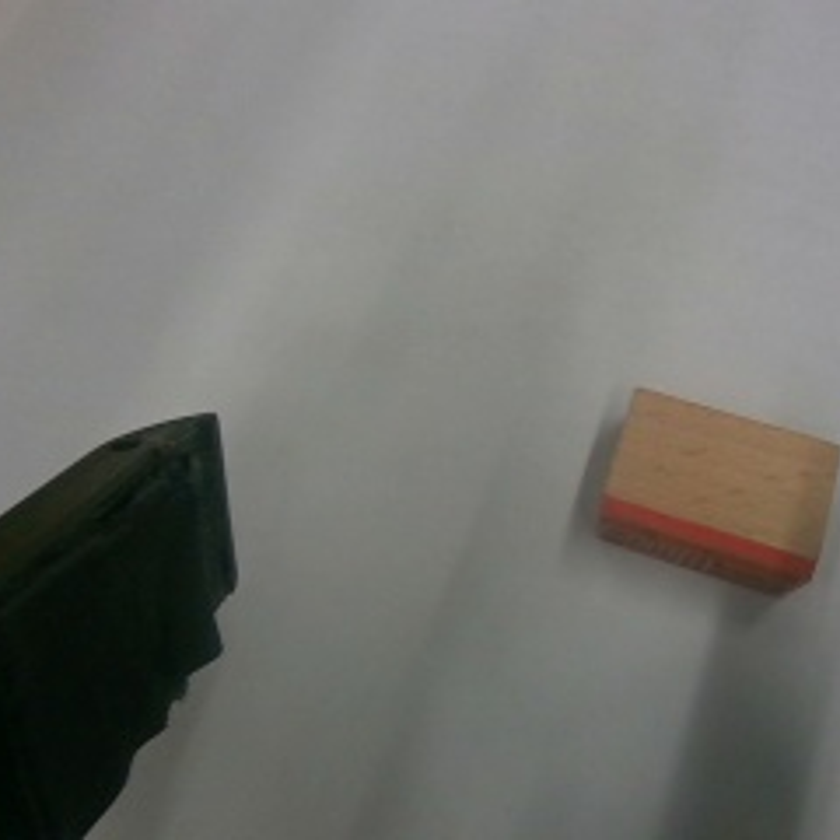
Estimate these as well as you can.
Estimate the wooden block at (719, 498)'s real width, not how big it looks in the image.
3.4 cm

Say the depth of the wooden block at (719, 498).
12.0 cm

